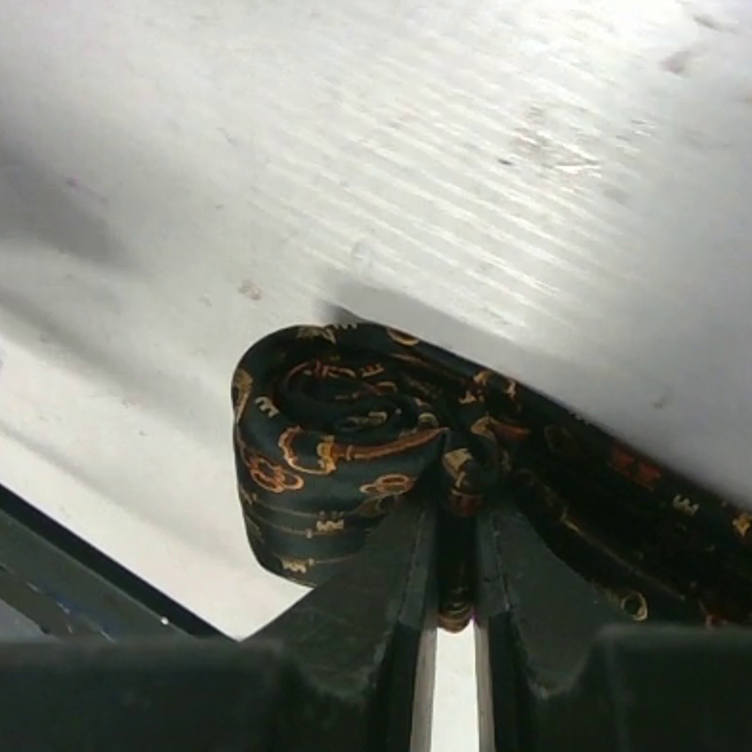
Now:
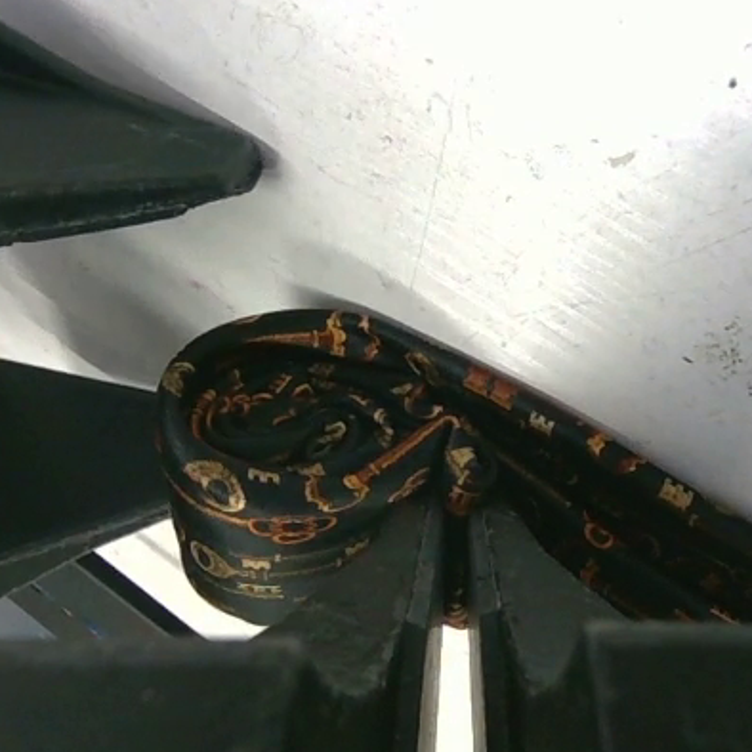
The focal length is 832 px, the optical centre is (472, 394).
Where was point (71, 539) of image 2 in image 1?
moved
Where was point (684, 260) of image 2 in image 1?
[478, 49]
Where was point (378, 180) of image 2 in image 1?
[200, 23]
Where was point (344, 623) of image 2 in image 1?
on the gripper
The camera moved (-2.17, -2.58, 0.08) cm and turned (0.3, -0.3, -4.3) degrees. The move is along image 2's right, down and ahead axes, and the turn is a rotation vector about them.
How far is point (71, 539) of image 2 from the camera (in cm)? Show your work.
Same point in image 1: it moved, so can't triangulate
Depth by eye ~ 15.9 cm
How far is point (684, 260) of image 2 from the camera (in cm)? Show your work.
Same point in image 1: (478, 49)
Lens distortion: small
With the camera's turn undone = (478, 49) rotated by (-0.3, 0.3, 4.3) degrees = (508, 56)
Parallax in y = 56 - 260 = -204 px
Pixels from centre = 56 - 394 = -338 px
Depth = (focal length * move down - pixels from centre * move ahead) / parallax = (832 * (-2.58) - (-338) * 0.08) / (-204) = (-2146.56 - (-27.04)) / (-204) = -2119.52 / (-204) = 10.4 cm
